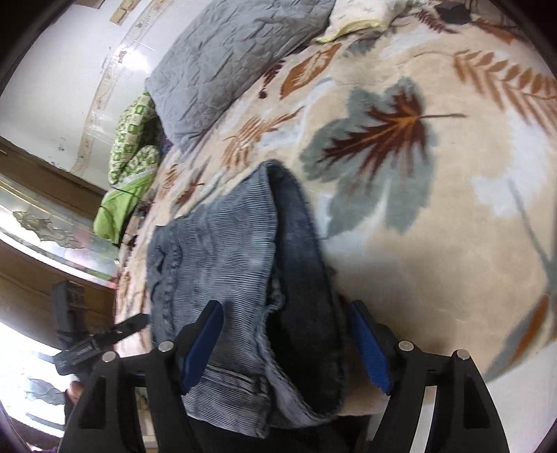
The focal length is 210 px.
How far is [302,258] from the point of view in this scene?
0.13 meters

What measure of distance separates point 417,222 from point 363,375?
0.302 ft

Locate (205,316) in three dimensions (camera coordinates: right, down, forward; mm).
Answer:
(-39, 36, 99)

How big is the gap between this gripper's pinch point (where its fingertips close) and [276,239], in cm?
4.2

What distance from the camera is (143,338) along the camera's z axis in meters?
0.32

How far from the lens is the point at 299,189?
0.15 meters

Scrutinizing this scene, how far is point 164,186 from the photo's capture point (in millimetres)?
556

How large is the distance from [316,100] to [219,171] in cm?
19.9

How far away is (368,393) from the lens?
9.1 cm

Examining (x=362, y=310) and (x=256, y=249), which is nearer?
(x=362, y=310)

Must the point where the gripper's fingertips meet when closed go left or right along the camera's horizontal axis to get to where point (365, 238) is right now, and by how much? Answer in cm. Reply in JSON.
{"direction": "right", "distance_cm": 5.0}

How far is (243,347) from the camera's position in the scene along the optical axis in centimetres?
11.4

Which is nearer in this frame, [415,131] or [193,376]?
[193,376]

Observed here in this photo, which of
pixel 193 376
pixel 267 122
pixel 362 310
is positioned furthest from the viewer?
pixel 267 122

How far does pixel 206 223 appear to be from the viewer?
0.15 m

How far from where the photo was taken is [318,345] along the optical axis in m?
0.11

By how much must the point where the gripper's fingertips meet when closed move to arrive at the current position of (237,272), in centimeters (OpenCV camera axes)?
(-2.9, -2.0, 0.1)

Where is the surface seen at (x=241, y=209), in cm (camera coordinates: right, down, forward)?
(-2.7, -2.4, 13.9)

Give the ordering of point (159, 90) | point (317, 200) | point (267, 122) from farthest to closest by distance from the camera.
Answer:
point (159, 90) > point (267, 122) > point (317, 200)

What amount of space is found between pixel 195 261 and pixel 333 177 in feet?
0.43

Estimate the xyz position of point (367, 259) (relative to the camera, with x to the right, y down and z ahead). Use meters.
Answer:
(0.050, 0.008, 0.120)

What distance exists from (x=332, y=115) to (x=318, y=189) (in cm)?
7.4

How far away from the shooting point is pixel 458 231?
0.09 m

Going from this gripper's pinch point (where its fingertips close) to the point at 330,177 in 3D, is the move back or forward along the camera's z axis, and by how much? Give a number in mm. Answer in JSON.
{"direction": "forward", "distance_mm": 26}

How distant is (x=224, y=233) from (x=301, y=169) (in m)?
0.09

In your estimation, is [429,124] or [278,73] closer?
[429,124]

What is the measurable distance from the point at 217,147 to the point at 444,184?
1.303 feet
